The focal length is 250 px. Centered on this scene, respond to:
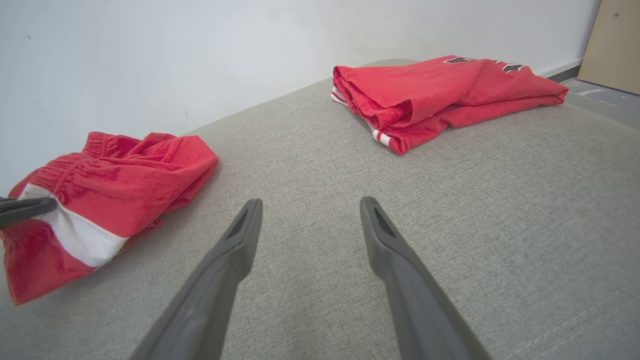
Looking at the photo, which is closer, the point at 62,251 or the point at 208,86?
the point at 62,251

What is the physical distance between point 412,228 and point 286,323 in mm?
107

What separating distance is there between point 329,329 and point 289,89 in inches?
24.07

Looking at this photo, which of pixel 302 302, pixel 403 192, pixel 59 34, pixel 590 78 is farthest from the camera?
pixel 590 78

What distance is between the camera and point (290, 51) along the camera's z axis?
0.584 metres

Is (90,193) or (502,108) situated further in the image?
(502,108)

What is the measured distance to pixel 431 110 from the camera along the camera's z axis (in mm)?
207

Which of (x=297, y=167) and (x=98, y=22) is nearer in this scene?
(x=297, y=167)

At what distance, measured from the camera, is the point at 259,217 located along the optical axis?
105 millimetres

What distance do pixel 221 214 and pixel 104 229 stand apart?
8.8 centimetres

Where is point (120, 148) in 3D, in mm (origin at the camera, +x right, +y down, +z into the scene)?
(-228, -56, 267)

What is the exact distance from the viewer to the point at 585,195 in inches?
6.48

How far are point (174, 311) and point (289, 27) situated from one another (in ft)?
2.150

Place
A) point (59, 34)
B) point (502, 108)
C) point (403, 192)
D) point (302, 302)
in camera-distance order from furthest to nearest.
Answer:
1. point (59, 34)
2. point (502, 108)
3. point (403, 192)
4. point (302, 302)

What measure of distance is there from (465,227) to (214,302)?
16.6cm

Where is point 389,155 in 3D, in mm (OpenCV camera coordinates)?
(64, -41, 230)

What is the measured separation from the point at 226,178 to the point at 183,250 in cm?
8.8

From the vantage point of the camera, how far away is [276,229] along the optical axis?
19.9 cm

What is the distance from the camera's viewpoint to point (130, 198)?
191mm

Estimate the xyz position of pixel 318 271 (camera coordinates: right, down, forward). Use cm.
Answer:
(-0.2, 5.1, 16.9)

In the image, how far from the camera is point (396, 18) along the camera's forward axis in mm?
606

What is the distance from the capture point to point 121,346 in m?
0.162

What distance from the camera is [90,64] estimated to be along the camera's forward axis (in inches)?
19.23
